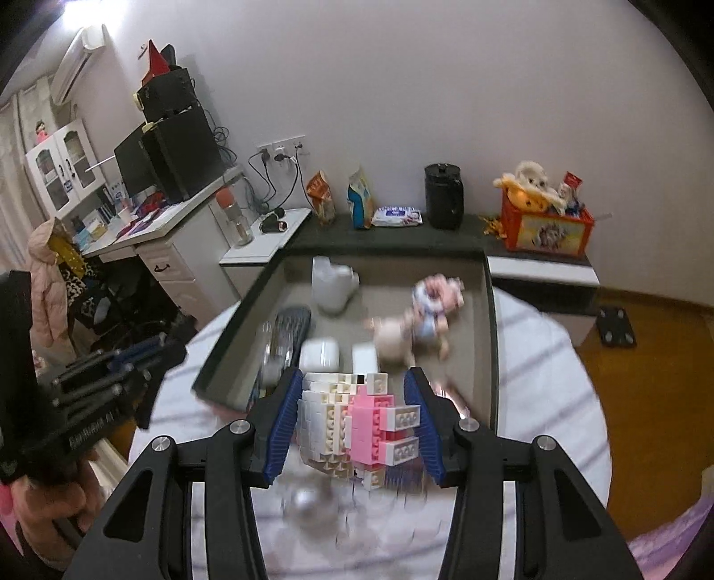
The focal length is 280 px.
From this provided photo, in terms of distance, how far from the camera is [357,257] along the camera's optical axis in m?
0.354

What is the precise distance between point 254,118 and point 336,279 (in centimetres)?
107.5

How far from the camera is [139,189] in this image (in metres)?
1.132

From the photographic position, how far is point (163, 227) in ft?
2.577

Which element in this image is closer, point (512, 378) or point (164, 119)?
point (512, 378)

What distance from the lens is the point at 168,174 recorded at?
0.833 m

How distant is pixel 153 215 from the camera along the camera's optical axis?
0.939 m

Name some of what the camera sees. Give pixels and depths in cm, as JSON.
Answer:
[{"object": "tray", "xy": [491, 338], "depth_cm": 22.7}]

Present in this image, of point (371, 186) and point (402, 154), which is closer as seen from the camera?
point (402, 154)

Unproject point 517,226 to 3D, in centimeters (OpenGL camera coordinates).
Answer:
(54.2, 25.9, -75.9)

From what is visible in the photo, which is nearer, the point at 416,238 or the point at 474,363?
the point at 474,363

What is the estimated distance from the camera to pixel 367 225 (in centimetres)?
104.9

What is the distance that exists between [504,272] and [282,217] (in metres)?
0.953

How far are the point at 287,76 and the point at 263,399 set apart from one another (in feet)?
3.819

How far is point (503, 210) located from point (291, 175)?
0.892 metres

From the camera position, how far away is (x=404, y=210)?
3.481ft

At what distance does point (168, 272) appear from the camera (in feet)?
3.135

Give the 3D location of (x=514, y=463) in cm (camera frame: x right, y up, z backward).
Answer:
(4.9, -4.7, -6.2)
